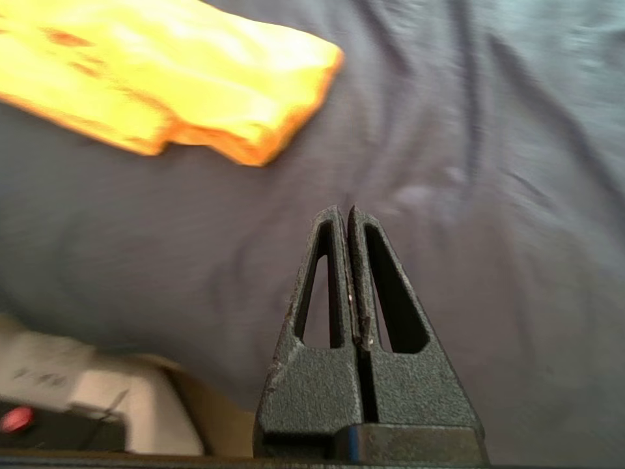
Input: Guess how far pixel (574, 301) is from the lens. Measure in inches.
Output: 10.0 in
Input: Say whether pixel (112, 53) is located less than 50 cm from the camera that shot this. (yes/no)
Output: yes
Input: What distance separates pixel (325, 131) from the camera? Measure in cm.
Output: 31.4 cm
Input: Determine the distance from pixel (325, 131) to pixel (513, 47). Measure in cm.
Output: 20.9 cm
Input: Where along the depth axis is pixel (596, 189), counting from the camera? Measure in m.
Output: 0.288 m
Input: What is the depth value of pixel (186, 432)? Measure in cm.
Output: 48.4 cm
